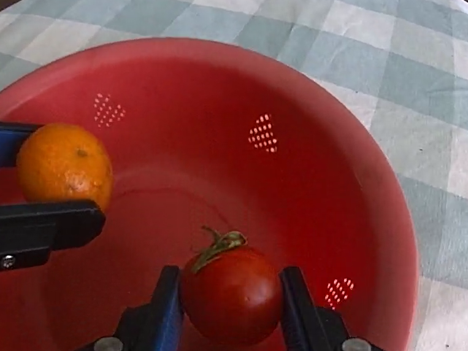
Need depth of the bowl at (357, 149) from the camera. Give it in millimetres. About 132 mm
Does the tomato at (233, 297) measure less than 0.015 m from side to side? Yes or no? No
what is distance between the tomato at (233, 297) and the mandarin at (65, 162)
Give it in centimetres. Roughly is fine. About 7 cm
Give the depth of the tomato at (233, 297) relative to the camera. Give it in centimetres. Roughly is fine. About 10 cm
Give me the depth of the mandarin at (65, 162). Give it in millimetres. About 122 mm
